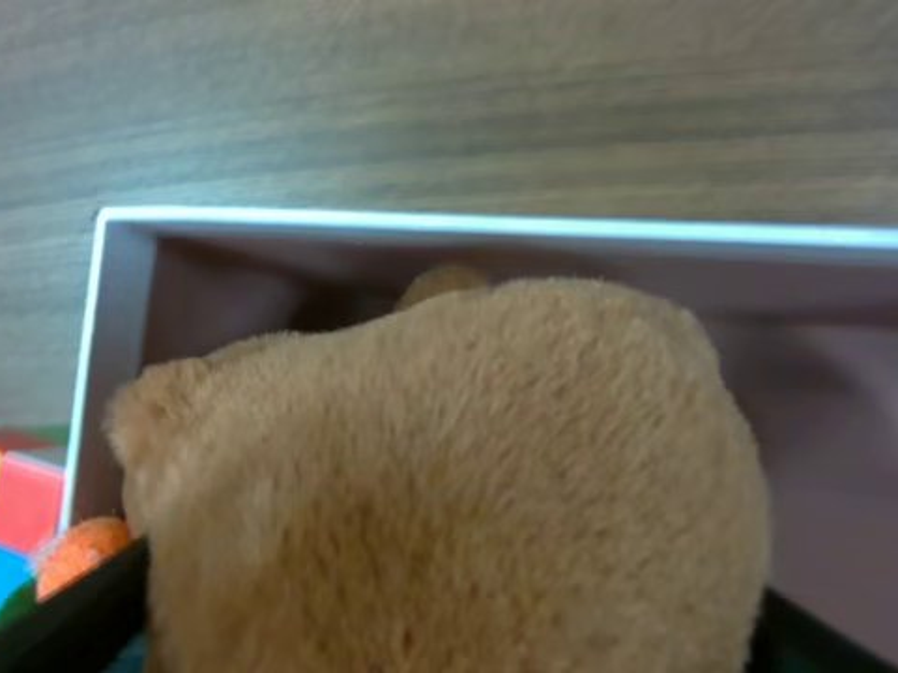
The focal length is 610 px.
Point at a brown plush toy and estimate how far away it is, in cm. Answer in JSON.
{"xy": [446, 492], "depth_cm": 6.5}
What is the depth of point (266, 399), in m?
0.07
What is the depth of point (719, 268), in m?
0.11
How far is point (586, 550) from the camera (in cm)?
6.1
